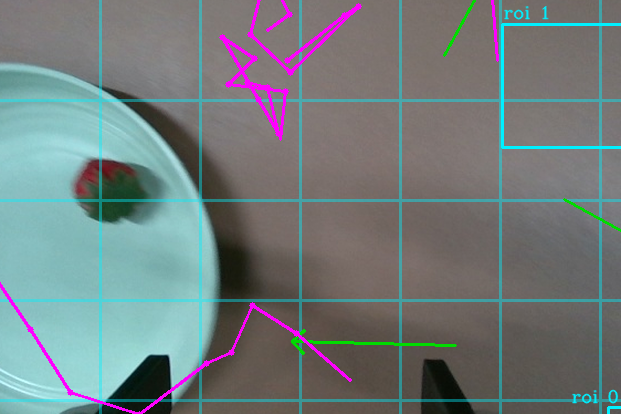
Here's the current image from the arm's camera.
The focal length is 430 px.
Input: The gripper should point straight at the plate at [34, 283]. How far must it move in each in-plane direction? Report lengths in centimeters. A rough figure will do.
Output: Left by 15 cm, then up by 2 cm
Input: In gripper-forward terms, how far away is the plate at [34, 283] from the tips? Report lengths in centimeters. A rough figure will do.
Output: Approximately 8 cm
